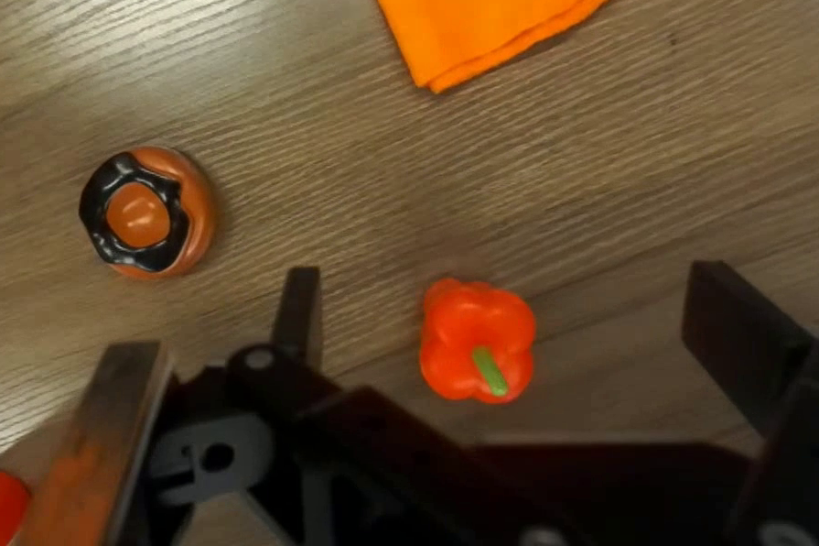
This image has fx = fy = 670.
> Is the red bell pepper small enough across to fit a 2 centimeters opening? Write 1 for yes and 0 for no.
0
